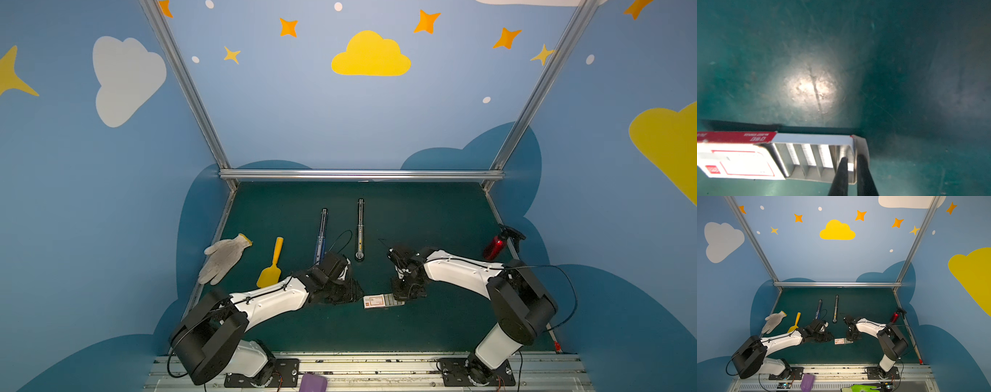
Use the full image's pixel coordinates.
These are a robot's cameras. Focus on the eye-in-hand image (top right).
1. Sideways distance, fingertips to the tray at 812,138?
2.5 cm to the left
